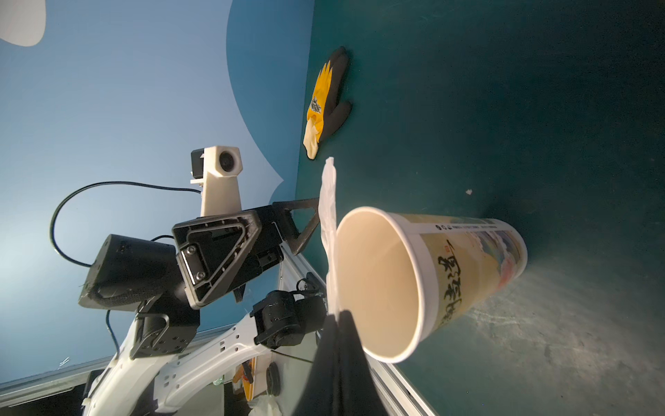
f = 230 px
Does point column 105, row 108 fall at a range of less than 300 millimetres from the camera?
Nope.
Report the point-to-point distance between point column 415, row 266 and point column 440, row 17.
329 millimetres.
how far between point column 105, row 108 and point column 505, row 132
724 millimetres.
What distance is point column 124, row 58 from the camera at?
491 millimetres.
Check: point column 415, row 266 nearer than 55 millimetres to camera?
Nope.
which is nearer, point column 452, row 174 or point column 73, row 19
Point column 452, row 174.
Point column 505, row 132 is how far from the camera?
237 millimetres.
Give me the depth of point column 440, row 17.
304 millimetres.
